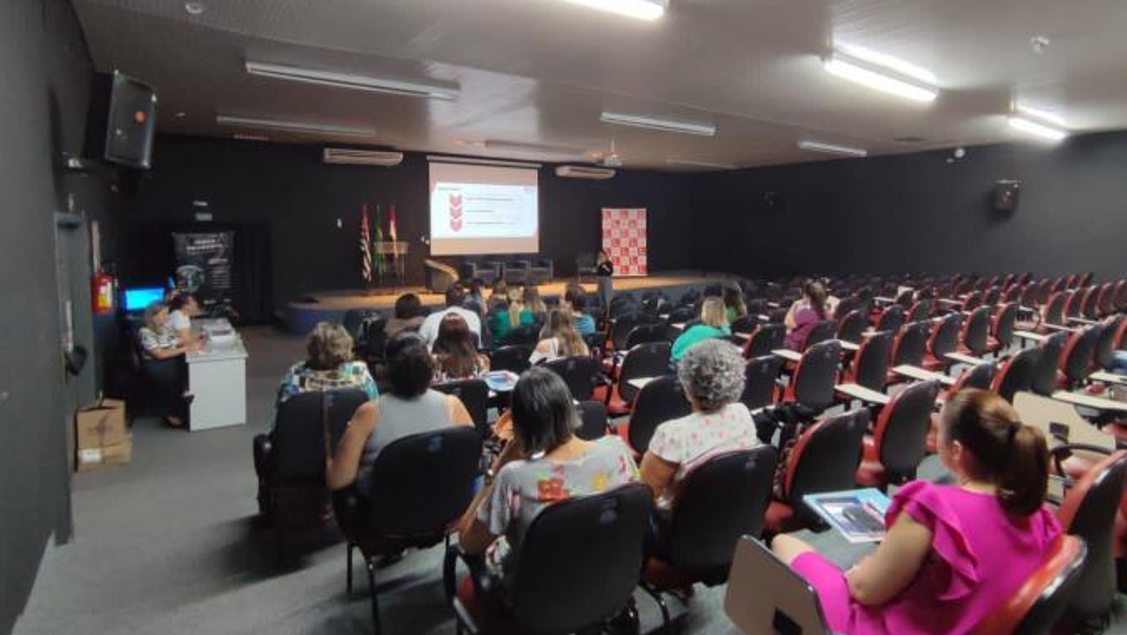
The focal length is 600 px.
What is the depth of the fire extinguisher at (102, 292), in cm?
512.1
